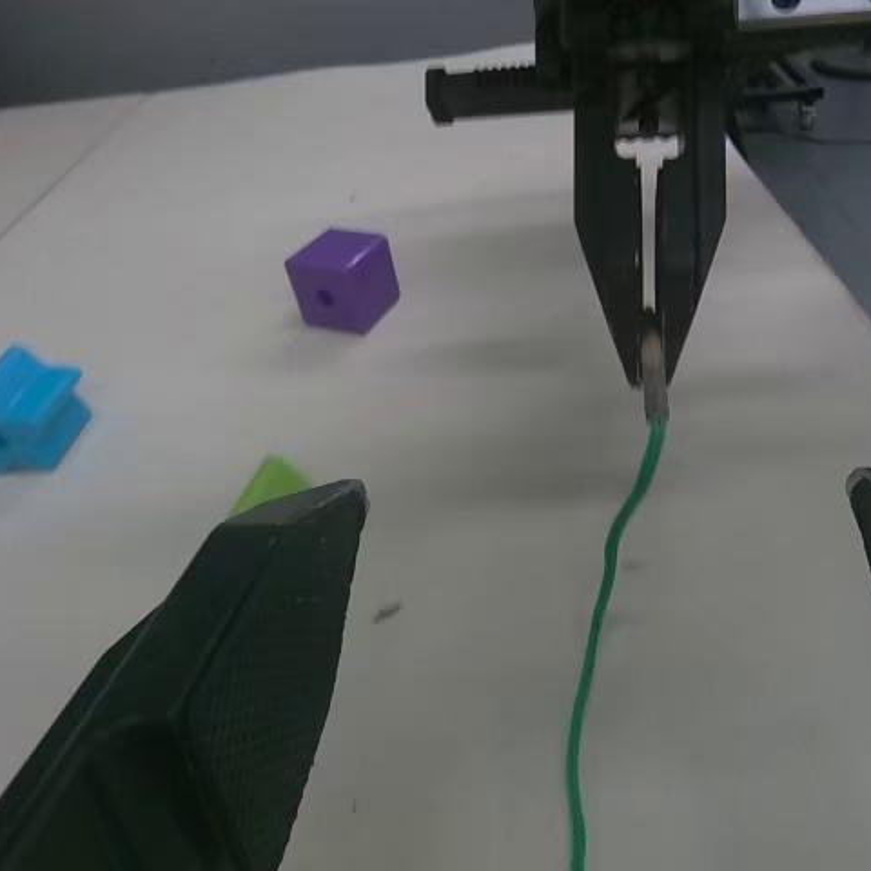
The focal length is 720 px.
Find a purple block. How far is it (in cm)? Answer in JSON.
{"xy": [345, 280], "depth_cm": 26.0}
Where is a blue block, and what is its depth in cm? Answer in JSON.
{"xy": [26, 416], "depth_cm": 21.8}
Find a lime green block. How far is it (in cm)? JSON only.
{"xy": [276, 479], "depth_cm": 18.1}
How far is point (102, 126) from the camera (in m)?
0.51
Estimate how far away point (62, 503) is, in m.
0.22
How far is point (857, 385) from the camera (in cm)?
22.8
